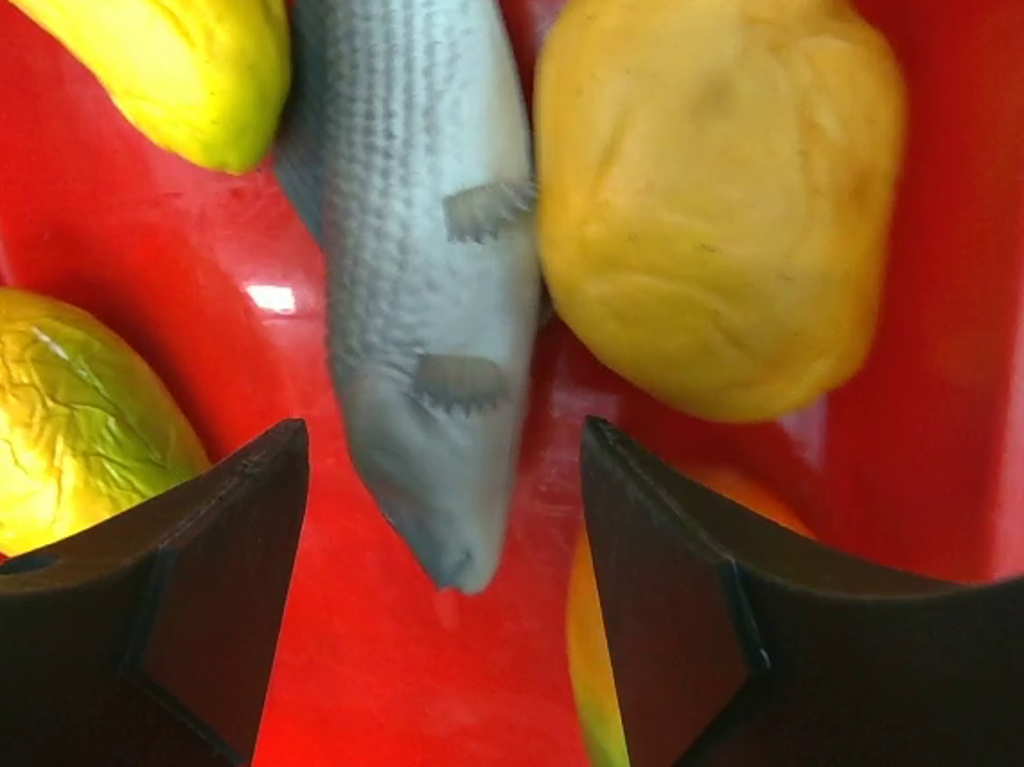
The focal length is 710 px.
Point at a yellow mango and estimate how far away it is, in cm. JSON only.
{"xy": [719, 175], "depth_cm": 10.6}
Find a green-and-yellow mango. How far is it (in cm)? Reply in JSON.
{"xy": [27, 417], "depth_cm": 18.1}
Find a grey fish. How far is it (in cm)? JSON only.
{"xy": [414, 264], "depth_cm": 14.5}
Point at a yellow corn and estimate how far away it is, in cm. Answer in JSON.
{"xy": [126, 13], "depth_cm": 14.3}
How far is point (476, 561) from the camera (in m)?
0.162
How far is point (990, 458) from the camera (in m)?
0.093
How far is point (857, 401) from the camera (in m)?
0.150
